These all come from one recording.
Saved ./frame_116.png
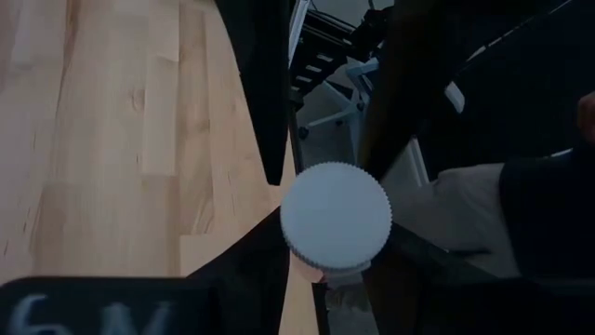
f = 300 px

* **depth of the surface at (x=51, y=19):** 38cm
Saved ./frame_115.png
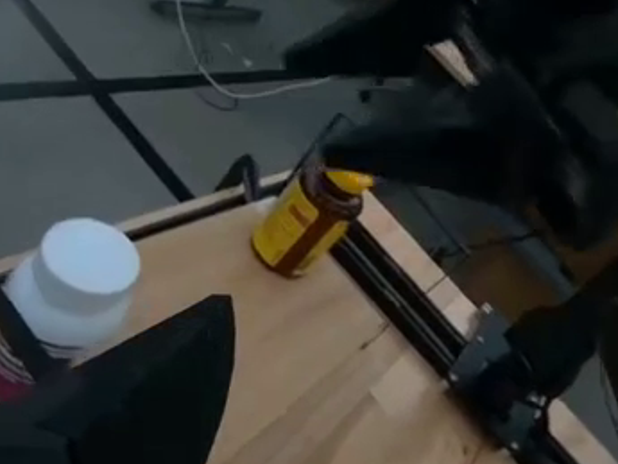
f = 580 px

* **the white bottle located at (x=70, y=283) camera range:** 31cm
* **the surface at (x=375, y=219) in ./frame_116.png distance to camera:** 7cm
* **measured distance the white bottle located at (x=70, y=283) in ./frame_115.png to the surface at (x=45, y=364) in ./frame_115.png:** 5cm
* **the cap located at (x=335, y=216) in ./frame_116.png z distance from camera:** 7cm
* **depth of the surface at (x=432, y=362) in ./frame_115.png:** 72cm
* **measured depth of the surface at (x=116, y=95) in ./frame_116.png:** 40cm
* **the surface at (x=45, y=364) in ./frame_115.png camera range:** 27cm
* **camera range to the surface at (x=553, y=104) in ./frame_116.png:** 155cm
